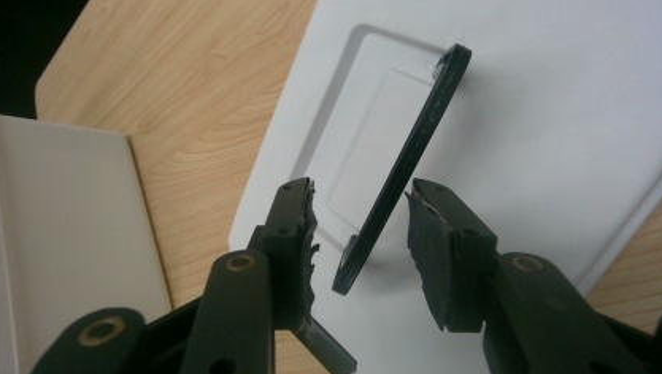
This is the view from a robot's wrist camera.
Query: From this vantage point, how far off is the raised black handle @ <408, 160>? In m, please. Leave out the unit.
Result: 0.111
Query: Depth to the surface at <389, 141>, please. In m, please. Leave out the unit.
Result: 0.174
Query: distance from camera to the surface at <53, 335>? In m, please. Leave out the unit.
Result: 0.246
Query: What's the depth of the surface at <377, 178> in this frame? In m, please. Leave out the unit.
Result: 0.178
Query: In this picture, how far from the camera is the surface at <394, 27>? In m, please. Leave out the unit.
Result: 0.168
